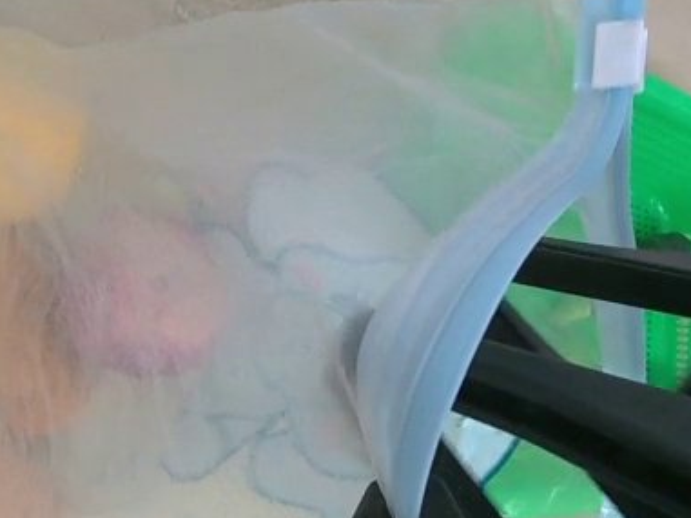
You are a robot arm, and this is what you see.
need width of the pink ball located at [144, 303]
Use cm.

7.5

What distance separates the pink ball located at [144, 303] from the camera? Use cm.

34.3

